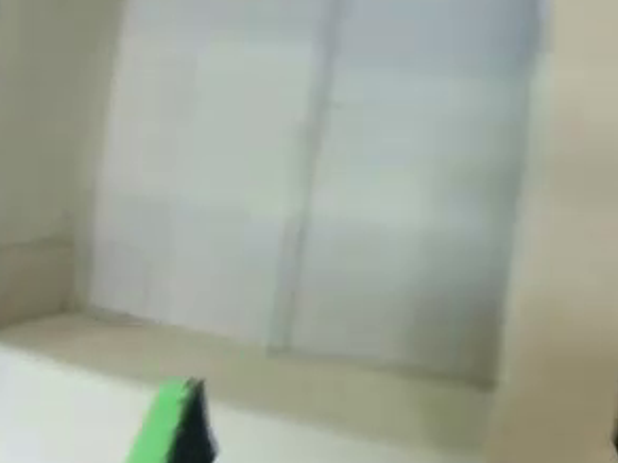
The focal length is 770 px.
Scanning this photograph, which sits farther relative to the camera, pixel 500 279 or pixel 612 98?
pixel 500 279

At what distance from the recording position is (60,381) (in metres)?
0.319

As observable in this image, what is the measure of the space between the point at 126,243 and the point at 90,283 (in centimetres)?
3.4

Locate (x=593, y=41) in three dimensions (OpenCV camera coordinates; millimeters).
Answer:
(81, -54, 205)

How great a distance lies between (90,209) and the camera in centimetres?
42.1

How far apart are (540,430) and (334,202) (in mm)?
188

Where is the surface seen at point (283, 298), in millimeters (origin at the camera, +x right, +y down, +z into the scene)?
(-13, 34, 389)

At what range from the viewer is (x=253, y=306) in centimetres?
39.5

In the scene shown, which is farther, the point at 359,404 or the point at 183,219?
the point at 183,219

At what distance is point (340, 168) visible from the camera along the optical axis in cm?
37.7

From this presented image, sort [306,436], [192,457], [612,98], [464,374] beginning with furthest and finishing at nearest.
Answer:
[464,374] > [306,436] > [612,98] > [192,457]

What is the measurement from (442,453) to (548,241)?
0.099 m

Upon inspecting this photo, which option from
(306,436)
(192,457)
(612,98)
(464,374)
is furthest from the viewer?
(464,374)

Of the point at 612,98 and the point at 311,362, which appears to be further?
the point at 311,362

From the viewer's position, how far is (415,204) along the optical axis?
0.366m

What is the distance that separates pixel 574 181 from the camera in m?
0.209

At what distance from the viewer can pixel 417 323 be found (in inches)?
14.51

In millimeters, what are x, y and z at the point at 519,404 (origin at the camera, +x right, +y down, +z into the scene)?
(60, 51, 215)

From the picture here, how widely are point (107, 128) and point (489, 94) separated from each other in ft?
0.689

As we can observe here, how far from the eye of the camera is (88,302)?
42.8 centimetres

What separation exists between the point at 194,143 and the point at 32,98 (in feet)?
0.293

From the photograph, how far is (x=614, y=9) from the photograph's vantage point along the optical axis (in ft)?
0.667

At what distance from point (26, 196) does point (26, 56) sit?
69 mm
